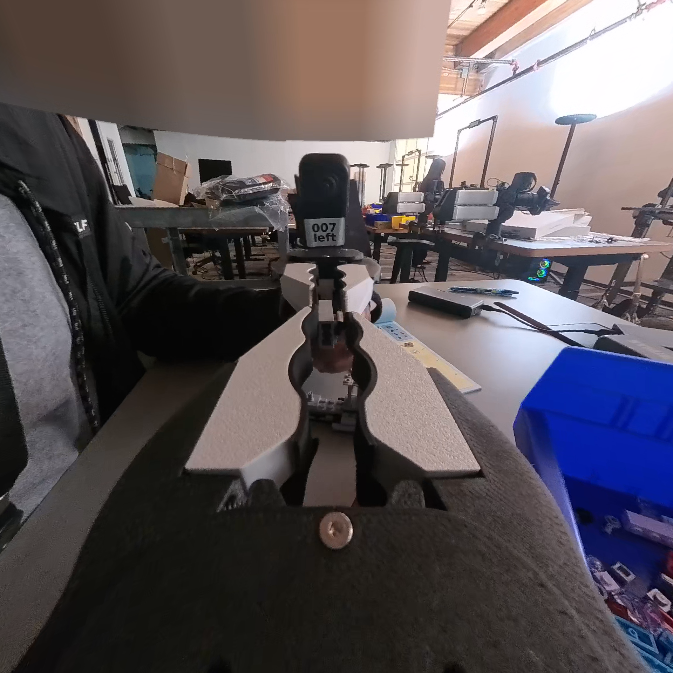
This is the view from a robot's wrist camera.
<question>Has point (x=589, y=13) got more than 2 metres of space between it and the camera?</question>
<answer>Yes.</answer>
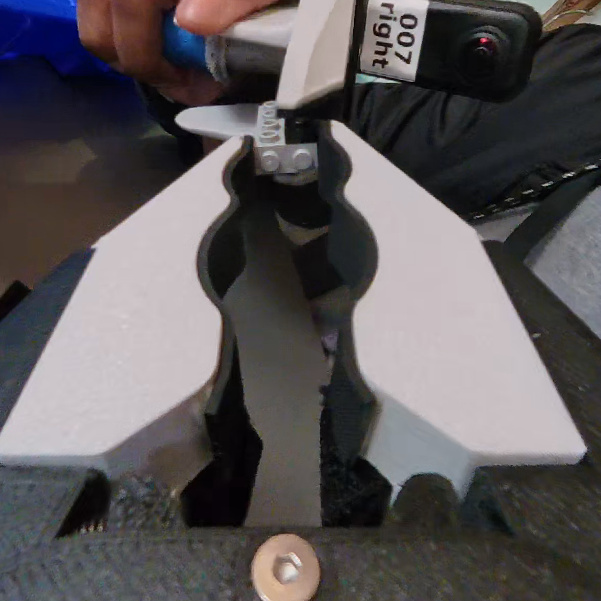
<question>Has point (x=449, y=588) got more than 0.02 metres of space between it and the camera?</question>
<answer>Yes.</answer>
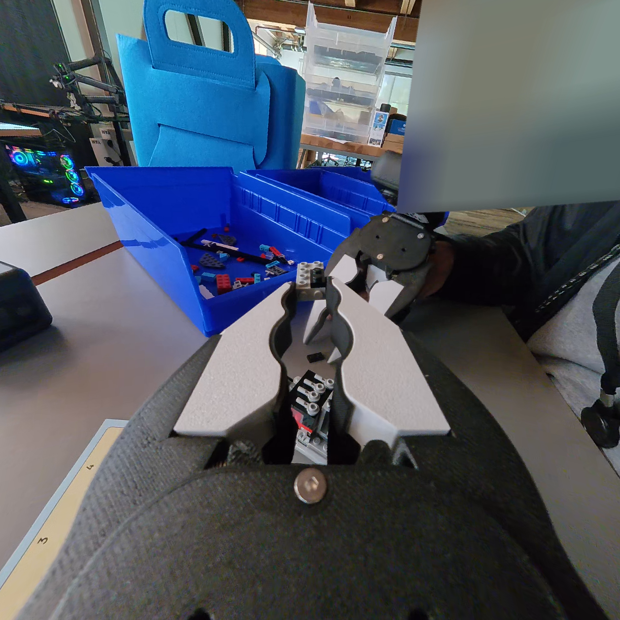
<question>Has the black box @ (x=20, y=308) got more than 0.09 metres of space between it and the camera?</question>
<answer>Yes.</answer>
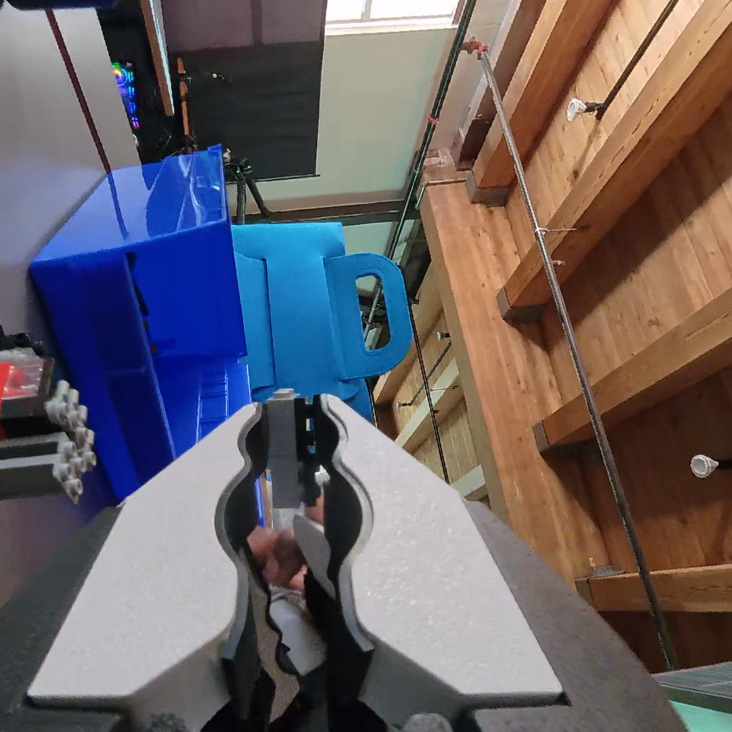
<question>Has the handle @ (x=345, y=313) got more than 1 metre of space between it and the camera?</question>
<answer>No.</answer>
